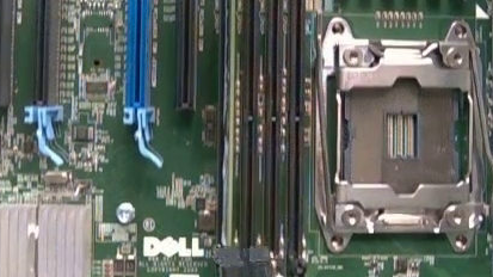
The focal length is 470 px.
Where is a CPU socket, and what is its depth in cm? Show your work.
Location: (400, 136)
Opposite edges: (402, 41), (402, 232)
Size in the image = 232 - 41 = 191 px
Actual size ≈ 8.5 cm
Distance = focal length * actual size / size in the image = 470 * 8.5 / 191 = 20.9 cm
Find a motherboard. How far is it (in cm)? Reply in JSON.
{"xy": [103, 29], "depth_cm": 21.2}
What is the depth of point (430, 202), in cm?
20.7
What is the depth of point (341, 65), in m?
0.21
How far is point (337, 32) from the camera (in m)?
0.22
